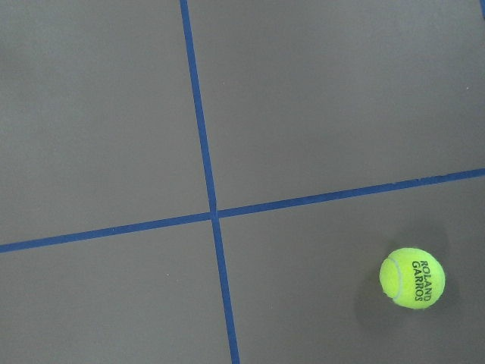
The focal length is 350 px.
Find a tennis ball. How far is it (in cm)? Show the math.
Position in the image: (411, 276)
Edges: (392, 298), (433, 257)
Apparent size = √((433 − 392)² + (298 − 257)²) = 58 px
True size ≈ 6.5 cm
Distance = focal length × true size / apparent size = 350 × 6.5 / 58 = 39.2 cm
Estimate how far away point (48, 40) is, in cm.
48.3
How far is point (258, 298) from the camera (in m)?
0.447
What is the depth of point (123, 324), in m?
0.447
